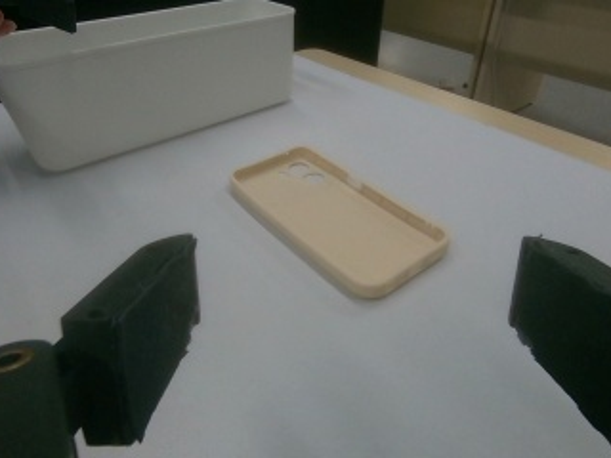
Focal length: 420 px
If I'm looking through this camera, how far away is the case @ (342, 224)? 299mm
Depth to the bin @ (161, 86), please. 368mm
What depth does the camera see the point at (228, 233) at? 293mm
